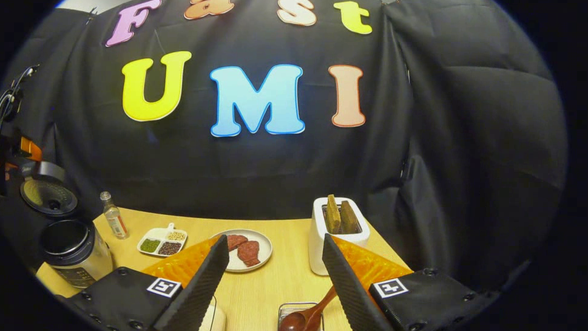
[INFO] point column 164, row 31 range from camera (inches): 21.7
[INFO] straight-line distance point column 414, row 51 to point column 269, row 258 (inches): 49.6
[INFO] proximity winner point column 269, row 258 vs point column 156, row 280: point column 156, row 280
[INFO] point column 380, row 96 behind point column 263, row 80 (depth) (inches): 5.3
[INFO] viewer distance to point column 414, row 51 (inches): 28.6
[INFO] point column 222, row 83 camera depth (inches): 26.8
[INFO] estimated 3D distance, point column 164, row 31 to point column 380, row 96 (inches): 44.7
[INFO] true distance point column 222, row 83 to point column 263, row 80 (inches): 6.6
